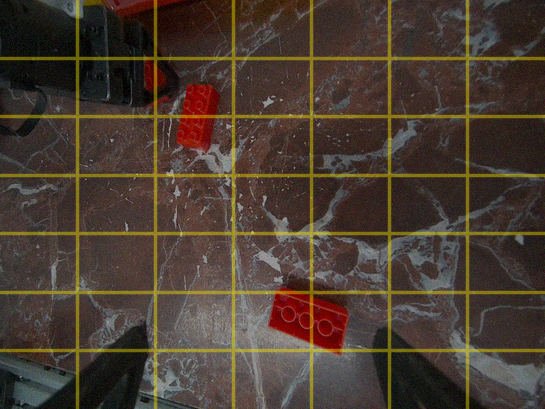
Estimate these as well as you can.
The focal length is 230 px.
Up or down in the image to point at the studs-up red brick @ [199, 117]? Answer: Up
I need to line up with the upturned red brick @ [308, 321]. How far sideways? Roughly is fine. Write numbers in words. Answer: Right: four centimetres
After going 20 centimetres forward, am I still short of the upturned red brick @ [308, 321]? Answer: No
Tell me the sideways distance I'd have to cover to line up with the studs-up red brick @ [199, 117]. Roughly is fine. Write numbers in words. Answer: Left: six centimetres
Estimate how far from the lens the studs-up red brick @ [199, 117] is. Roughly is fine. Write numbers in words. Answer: Twenty-five centimetres
